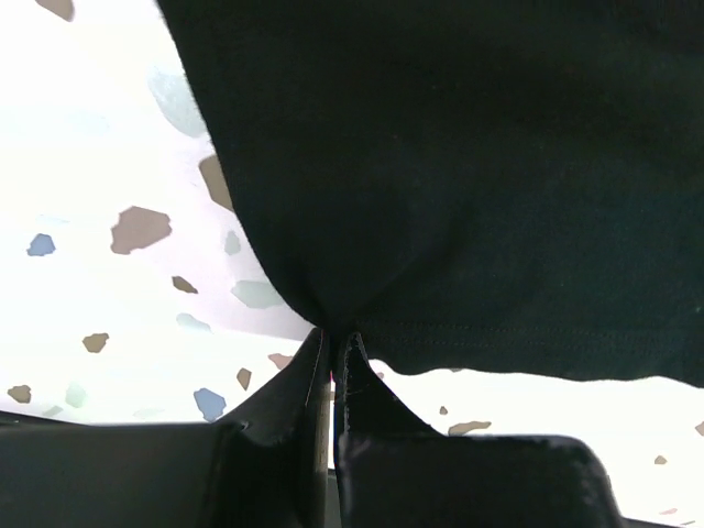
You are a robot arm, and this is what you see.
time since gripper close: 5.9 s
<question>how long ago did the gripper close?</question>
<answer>The gripper closed 5.9 s ago.</answer>
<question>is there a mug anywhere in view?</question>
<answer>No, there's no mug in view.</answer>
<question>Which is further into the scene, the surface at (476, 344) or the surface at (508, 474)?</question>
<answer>The surface at (476, 344)</answer>
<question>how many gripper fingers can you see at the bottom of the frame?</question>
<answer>There are two gripper fingers.</answer>
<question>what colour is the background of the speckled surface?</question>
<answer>White</answer>
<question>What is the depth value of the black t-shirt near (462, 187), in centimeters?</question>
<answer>Approx. 12.0 centimeters</answer>
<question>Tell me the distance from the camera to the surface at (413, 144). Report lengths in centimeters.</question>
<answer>Approx. 11.3 centimeters</answer>
